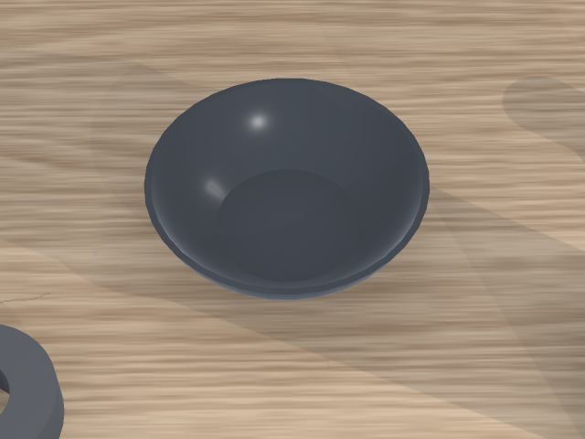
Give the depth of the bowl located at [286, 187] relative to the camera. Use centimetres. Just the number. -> 55.7
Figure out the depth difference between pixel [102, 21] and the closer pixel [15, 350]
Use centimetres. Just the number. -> 15.0
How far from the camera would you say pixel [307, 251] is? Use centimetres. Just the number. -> 53.4
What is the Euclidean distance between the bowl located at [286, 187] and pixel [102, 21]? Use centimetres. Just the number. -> 15.2
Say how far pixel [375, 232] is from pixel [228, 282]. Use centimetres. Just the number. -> 8.1
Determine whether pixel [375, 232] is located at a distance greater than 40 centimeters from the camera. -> yes
